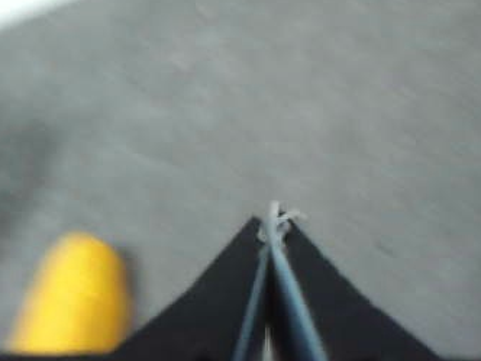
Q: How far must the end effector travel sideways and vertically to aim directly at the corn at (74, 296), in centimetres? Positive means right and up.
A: (-9.7, -12.5)
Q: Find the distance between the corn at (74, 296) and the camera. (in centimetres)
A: 31.1
